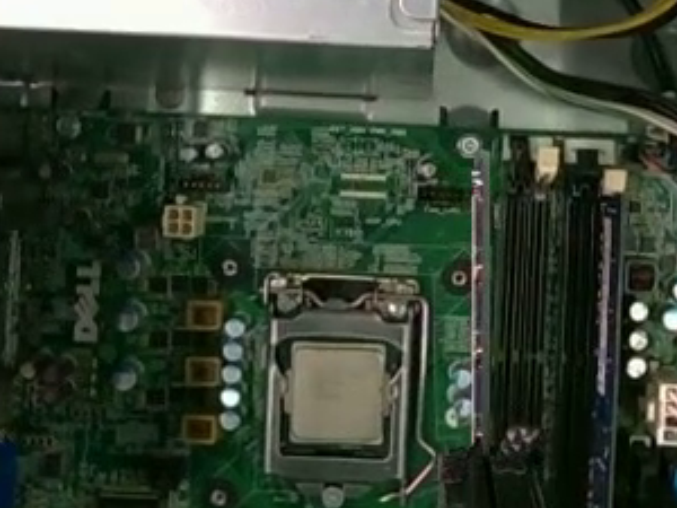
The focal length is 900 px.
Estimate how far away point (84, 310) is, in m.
0.294
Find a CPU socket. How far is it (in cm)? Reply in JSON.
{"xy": [348, 335], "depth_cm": 28.8}
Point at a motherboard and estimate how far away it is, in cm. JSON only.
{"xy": [251, 303], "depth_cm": 29.3}
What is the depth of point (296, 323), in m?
0.289
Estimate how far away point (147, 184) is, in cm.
29.5
